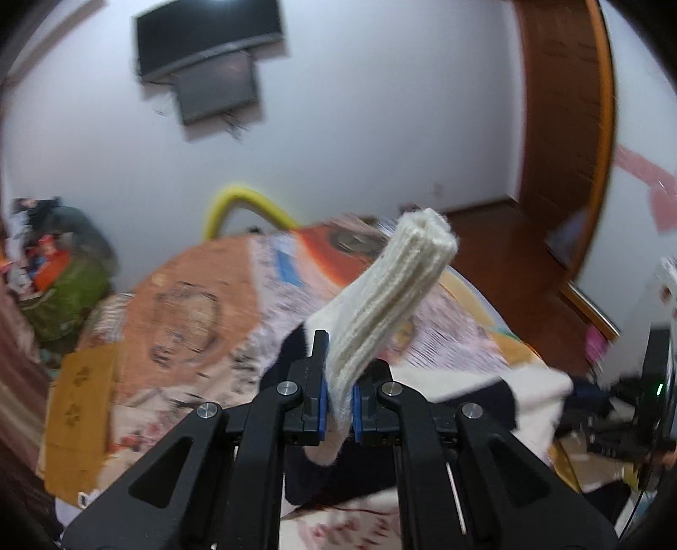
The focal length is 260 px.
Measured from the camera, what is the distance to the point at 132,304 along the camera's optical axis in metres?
0.529

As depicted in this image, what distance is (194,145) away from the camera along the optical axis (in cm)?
101.1

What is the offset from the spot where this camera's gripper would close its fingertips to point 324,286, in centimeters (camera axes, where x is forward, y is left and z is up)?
(42.5, 3.1, 0.6)

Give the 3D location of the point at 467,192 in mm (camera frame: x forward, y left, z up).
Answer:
(1712, -955, 603)

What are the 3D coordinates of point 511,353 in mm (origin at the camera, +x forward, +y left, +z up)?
(305, -250, -118)

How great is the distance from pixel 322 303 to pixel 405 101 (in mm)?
1329

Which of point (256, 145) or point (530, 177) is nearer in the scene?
point (256, 145)

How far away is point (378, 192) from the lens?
1491 millimetres

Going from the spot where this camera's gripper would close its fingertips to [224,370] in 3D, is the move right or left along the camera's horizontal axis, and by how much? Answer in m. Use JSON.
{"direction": "left", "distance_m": 0.183}

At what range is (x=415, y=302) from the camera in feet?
0.257

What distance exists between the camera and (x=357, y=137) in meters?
1.258

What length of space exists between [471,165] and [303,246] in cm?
157.5

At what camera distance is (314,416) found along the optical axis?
70 mm

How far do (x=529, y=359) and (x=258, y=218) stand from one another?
1.334 meters

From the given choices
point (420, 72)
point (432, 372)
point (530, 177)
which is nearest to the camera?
point (432, 372)

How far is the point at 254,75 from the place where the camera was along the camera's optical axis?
0.866 m

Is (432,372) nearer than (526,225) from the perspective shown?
Yes

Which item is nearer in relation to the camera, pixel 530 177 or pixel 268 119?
pixel 268 119

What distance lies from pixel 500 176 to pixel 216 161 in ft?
6.695

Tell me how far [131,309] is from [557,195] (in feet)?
7.977

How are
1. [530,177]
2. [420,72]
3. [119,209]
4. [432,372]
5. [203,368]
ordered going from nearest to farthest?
[432,372] < [203,368] < [119,209] < [420,72] < [530,177]

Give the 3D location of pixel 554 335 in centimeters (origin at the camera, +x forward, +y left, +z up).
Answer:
(88.1, -100.3, -29.3)

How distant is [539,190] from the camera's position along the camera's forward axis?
1523mm

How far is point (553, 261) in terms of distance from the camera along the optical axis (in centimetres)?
126.6

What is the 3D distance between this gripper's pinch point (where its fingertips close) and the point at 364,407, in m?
0.058

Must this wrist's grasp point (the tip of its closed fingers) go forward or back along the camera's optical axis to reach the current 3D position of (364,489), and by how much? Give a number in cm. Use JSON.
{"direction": "forward", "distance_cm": 7.0}

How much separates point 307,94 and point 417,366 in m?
1.263
